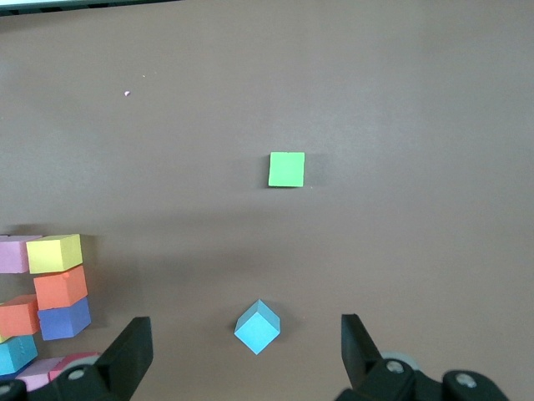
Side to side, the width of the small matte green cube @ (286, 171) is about six centimetres.
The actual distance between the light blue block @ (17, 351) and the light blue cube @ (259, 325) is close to forty-eight centimetres.
